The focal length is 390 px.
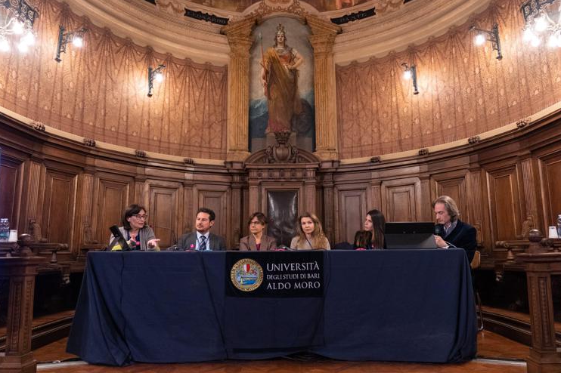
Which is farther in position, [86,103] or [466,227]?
[86,103]

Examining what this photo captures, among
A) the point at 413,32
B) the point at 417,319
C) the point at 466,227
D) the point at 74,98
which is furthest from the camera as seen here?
the point at 413,32

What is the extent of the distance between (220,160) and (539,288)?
682 cm

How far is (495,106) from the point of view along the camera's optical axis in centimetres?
675

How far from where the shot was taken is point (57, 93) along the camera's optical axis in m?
6.57

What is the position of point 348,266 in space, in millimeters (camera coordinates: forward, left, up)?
(3180, -565, -659)

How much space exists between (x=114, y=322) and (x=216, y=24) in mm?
7694

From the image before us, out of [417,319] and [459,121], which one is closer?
[417,319]

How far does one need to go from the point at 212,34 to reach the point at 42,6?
11.6 ft

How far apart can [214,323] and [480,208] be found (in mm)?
5501

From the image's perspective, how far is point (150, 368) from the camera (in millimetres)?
2962

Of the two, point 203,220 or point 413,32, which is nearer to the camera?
point 203,220

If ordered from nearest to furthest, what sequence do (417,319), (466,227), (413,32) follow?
(417,319)
(466,227)
(413,32)

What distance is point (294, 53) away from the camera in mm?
9030

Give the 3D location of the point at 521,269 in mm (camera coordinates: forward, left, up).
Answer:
(4889, -3057, -1061)

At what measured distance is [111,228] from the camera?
351 cm

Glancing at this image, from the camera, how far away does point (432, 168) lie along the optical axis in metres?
7.58

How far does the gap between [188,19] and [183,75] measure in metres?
1.29

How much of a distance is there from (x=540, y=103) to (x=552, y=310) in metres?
4.14

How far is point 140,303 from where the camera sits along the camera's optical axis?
3135mm

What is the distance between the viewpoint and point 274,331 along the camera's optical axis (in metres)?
3.11

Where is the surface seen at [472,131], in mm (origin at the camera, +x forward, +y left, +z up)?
(7147, -3568, 1030)

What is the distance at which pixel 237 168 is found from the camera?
857 cm
